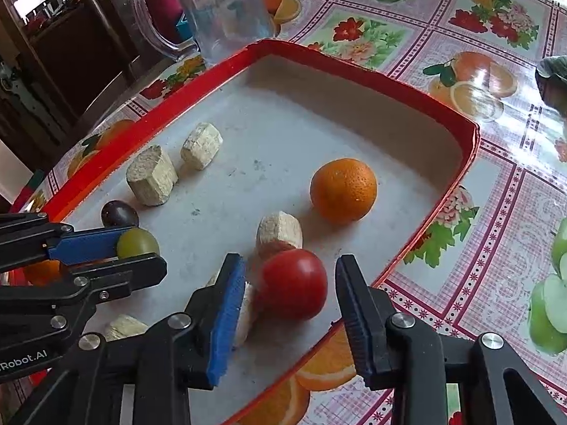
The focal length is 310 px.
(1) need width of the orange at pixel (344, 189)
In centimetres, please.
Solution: 3.6 centimetres
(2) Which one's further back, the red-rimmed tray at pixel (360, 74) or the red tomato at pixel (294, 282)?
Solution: The red-rimmed tray
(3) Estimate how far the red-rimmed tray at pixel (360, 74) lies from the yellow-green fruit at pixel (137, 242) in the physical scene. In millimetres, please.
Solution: 181 millimetres
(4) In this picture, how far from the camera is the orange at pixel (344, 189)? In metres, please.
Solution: 0.150 metres
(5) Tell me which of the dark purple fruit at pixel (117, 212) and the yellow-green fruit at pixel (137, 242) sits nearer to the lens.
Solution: The yellow-green fruit
